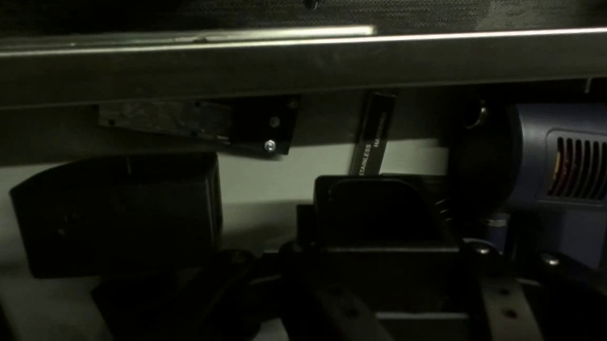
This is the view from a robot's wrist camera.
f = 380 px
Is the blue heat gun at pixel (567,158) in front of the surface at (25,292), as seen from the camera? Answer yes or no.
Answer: Yes.
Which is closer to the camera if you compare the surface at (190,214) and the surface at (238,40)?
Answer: The surface at (238,40).
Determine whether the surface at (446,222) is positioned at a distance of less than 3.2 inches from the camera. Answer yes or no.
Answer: No.
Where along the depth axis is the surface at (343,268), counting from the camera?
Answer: 5.1 inches.
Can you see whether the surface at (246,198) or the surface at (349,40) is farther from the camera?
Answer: The surface at (246,198).
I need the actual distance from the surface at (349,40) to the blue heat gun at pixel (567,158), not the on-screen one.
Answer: 4.7 inches.
